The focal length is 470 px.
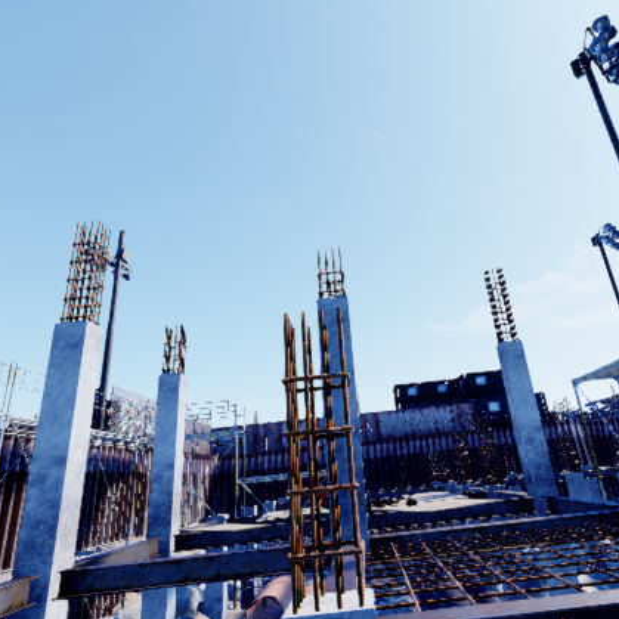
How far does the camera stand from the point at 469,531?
795 centimetres

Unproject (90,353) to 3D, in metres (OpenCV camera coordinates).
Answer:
(-4.11, 0.79, 9.73)

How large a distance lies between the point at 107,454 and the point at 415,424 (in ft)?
80.8

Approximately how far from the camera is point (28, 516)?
8632 millimetres

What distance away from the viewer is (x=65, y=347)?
9525mm

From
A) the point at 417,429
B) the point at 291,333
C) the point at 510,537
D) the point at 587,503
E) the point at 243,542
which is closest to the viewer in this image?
the point at 291,333

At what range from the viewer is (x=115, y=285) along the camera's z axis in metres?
26.6

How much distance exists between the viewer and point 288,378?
149 inches

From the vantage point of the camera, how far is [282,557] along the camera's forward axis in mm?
8201

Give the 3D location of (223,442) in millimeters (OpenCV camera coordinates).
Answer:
(-6603, 10575, 40551)

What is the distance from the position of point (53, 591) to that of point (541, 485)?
10.8 m

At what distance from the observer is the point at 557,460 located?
114 ft

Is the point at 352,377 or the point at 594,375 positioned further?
the point at 594,375

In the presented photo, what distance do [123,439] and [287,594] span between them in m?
8.49

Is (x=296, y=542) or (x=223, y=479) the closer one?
(x=296, y=542)

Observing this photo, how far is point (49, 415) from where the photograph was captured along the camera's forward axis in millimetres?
9135

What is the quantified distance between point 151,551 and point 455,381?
37.7m

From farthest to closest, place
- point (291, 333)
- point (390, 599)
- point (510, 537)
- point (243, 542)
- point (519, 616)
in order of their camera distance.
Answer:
point (390, 599) → point (243, 542) → point (510, 537) → point (291, 333) → point (519, 616)

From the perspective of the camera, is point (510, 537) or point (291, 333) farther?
point (510, 537)

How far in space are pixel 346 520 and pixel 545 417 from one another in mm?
35992

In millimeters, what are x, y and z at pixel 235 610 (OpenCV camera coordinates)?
(-2599, 11277, 19404)

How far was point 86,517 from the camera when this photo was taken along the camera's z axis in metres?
20.3

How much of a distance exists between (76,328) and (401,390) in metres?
38.5
